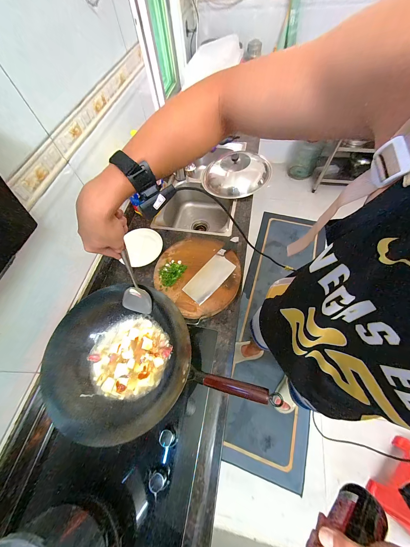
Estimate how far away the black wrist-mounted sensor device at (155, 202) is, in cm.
33.7
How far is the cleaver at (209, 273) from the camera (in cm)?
80.2
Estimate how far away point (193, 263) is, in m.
0.79
